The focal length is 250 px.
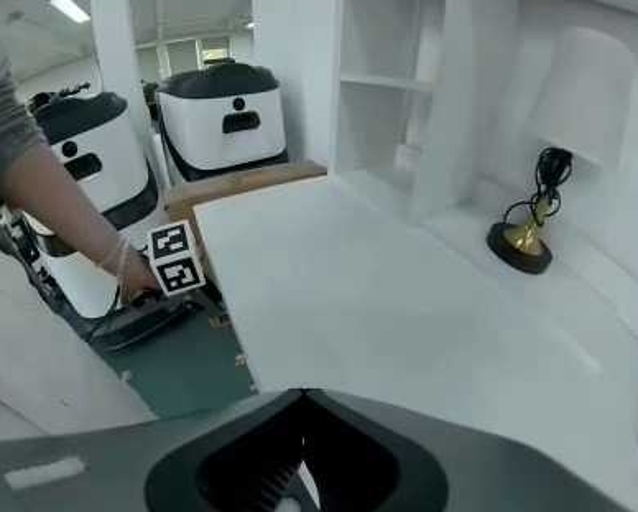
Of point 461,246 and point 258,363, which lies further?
point 461,246

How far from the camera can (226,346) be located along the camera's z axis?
1062mm

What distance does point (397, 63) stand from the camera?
1.754 ft

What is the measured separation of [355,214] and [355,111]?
276 millimetres

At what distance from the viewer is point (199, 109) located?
82.9 centimetres

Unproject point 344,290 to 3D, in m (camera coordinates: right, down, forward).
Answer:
(0.035, 0.048, 0.340)

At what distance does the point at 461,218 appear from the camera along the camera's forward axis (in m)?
0.493

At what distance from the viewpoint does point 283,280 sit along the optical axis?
1.149ft

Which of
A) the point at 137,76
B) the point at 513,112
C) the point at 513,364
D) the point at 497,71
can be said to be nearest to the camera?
the point at 513,364

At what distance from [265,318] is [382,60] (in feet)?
2.071

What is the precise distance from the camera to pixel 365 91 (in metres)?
0.541

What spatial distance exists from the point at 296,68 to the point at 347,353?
4.236 feet

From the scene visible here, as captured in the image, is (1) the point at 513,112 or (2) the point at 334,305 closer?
(2) the point at 334,305

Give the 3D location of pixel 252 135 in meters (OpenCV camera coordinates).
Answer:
(-0.284, -0.522, 1.002)

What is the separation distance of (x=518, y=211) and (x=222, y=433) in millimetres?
620

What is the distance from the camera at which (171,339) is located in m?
1.058

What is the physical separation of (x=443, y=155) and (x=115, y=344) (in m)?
1.388

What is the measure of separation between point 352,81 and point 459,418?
1.960ft

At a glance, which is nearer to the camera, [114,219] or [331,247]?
[331,247]

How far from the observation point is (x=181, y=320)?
114.7 centimetres

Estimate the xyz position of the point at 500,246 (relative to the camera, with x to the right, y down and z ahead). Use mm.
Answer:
(329, -21, 397)

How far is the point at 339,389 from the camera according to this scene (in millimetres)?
231

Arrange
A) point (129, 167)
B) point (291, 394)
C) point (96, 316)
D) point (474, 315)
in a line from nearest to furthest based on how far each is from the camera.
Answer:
1. point (291, 394)
2. point (474, 315)
3. point (129, 167)
4. point (96, 316)
